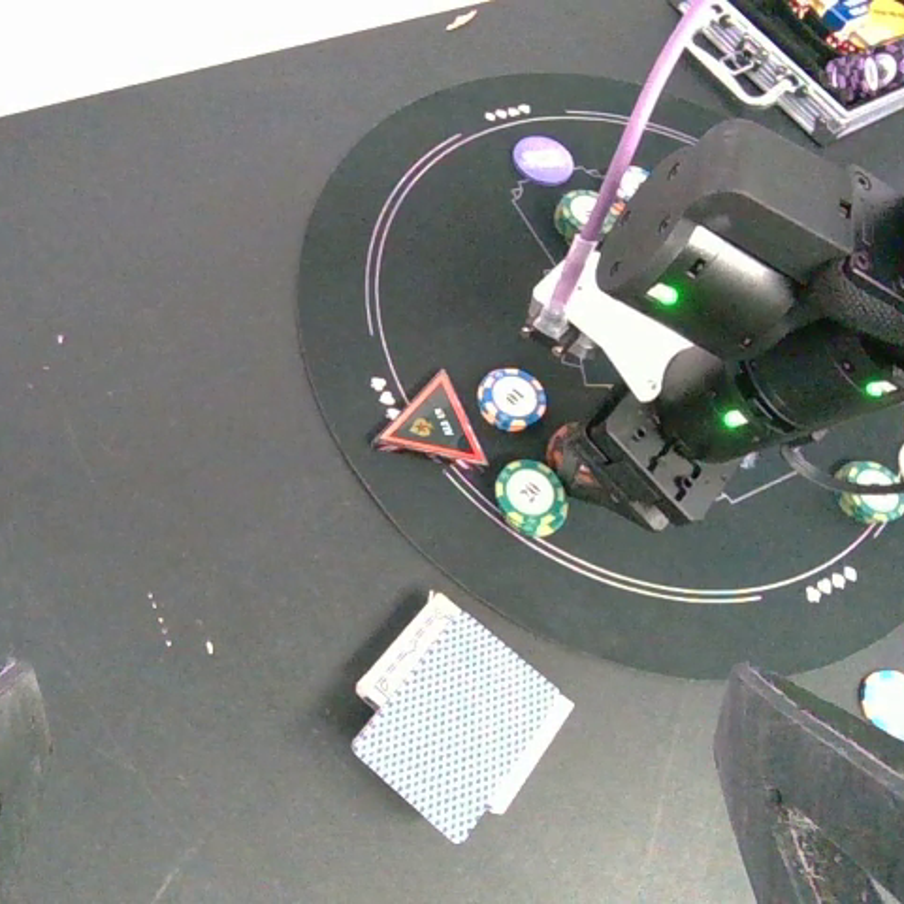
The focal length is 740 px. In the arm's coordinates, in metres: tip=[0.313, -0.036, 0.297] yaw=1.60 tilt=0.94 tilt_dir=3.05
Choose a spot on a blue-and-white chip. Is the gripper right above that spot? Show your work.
Blue-and-white chip: at (895, 707)
Going straight down, the gripper lands at: (285, 804)
Gap right in the picture ≈ 0.342 m
Gap up in the picture ≈ 0.055 m
Picture right, in the arm's axes = (cos(yaw), sin(yaw)) = (cos(1.60), sin(1.60)) = (-0.029, 1.000)
Picture up, in the arm's axes = (-sin(yaw), cos(yaw)) = (-1.000, -0.029)
Move = gap right × picture right + gap up × picture up = 0.342 × (-0.029, 1.000) + 0.055 × (-1.000, -0.029) = (-0.065, 0.340) m
Goal = tip + move = (0.313, -0.036) + (-0.065, 0.340) = (0.248, 0.304) m
Distance to move = √((-0.065)² + 0.340²) = 0.346 m
Lined up (within 0.02 m)? 0.346 ≥ 0.02, so no
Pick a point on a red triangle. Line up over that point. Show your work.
Red triangle: at (432, 424)
Going straight down, the gripper lands at: (285, 804)
Gap right in the picture ≈ 0.071 m
Gap up in the picture ≈ 0.204 m
Picture right, in the arm's axes = (cos(yaw), sin(yaw)) = (cos(1.60), sin(1.60)) = (-0.029, 1.000)
Picture up, in the arm's axes = (-sin(yaw), cos(yaw)) = (-1.000, -0.029)
Move = gap right × picture right + gap up × picture up = 0.071 × (-0.029, 1.000) + 0.204 × (-1.000, -0.029) = (-0.206, 0.065) m
Goal = tip + move = (0.313, -0.036) + (-0.206, 0.065) = (0.107, 0.029) m
Distance to move = √((-0.206)² + 0.065²) = 0.216 m
Lined up before moving (within 0.02 m)? 0.216 ≥ 0.02, so no
